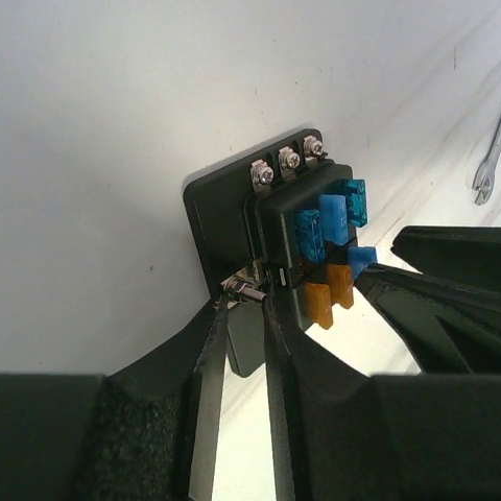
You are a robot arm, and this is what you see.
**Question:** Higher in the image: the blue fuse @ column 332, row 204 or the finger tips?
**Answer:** the blue fuse @ column 332, row 204

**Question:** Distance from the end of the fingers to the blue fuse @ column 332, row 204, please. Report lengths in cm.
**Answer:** 5.1

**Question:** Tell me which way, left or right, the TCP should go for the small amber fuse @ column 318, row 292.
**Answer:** right

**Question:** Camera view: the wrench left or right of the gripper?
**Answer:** right

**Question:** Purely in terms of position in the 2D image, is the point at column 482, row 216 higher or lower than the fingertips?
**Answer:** higher

